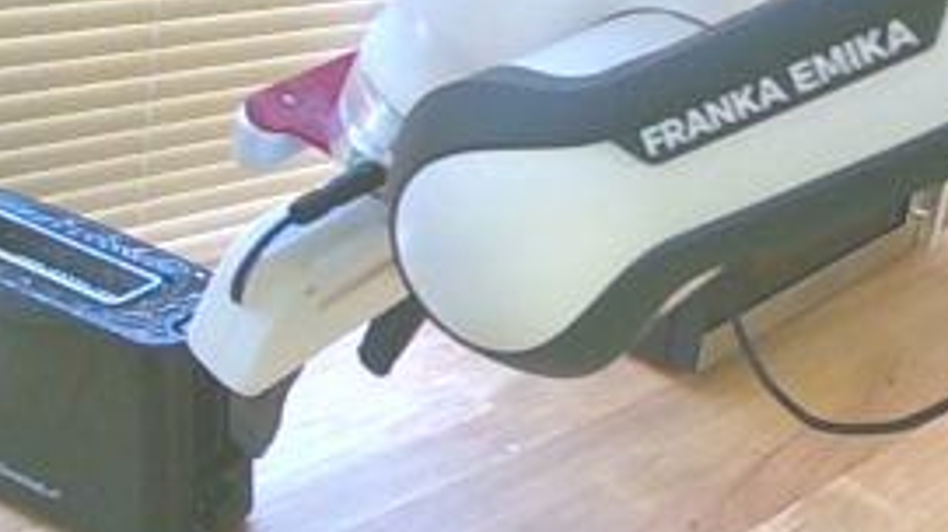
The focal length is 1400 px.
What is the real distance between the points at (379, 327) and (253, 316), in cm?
17.9
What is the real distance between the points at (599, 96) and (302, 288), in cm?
19.2
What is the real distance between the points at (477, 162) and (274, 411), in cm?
27.1
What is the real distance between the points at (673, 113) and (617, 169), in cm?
2.5
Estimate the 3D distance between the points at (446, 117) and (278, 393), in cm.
24.5
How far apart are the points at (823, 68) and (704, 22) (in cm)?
12.7
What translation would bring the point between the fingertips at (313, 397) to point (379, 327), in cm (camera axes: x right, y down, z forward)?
3.0, -3.4, 1.5
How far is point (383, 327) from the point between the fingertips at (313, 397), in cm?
4.9
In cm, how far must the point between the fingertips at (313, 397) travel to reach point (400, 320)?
5.7
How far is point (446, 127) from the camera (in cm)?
42.0
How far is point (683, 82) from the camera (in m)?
0.38
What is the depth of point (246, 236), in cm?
52.9
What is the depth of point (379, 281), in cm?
59.5
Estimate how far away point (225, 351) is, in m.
0.55
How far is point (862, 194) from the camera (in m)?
0.37
